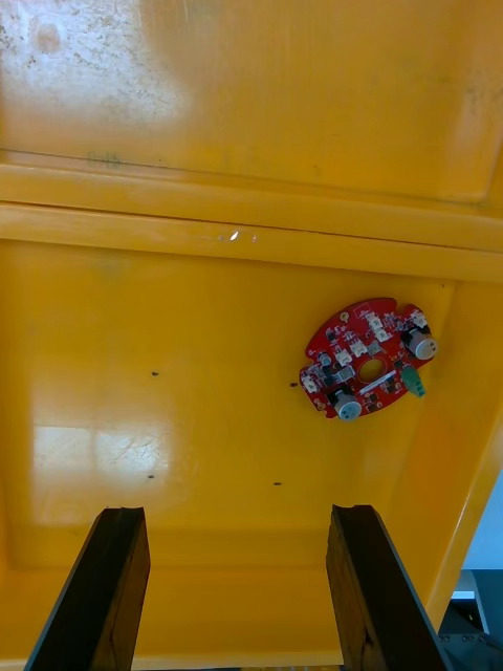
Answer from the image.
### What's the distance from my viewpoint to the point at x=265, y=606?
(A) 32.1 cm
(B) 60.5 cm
A

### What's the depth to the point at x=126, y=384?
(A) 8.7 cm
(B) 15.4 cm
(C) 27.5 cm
C

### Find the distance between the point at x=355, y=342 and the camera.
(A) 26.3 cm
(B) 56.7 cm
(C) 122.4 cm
A

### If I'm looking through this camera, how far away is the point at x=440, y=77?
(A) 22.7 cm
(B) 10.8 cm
A

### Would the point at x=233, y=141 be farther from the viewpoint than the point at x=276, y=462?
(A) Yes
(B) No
B

